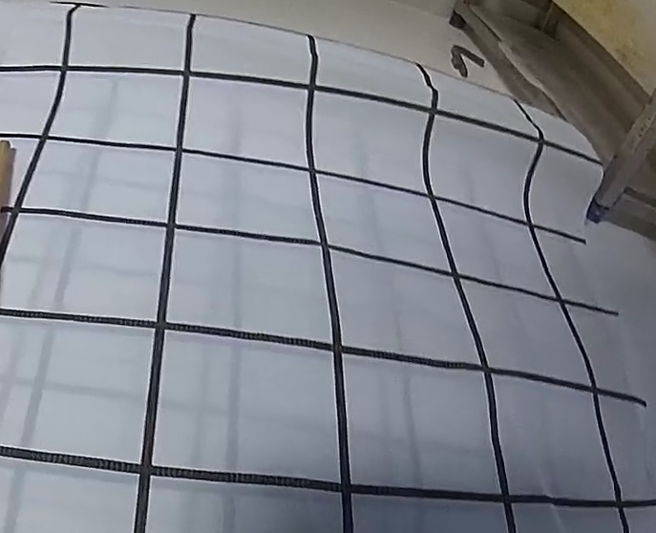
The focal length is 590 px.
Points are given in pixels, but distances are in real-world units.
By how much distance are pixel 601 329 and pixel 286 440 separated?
0.461ft

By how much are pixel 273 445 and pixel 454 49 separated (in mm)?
316

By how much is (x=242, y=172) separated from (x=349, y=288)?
5.7cm

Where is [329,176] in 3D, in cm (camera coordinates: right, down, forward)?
(0.2, -3.3, 21.3)

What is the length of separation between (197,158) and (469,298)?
0.102 meters

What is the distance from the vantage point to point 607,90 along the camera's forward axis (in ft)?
1.182

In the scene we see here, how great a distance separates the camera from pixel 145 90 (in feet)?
0.689

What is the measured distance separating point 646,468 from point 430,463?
0.298 feet

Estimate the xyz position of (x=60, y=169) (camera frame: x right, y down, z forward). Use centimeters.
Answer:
(-8.4, -3.4, 17.5)

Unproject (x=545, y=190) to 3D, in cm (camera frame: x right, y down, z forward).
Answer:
(9.5, -3.6, 24.1)

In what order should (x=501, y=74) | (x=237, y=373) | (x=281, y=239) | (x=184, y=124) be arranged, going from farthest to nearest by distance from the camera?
1. (x=501, y=74)
2. (x=184, y=124)
3. (x=281, y=239)
4. (x=237, y=373)

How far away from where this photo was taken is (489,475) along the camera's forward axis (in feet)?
0.484

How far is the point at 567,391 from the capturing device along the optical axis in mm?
180

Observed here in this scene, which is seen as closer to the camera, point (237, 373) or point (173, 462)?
point (173, 462)

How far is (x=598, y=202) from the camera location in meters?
0.264

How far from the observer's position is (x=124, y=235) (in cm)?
16.3

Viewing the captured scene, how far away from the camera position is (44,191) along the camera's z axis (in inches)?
6.56

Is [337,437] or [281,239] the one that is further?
[281,239]

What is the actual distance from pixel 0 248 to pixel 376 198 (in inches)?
5.02

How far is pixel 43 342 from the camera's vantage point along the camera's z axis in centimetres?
13.1

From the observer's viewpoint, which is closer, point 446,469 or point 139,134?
point 446,469

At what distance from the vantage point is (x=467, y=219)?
22.3 centimetres

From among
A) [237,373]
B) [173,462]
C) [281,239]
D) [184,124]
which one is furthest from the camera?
[184,124]
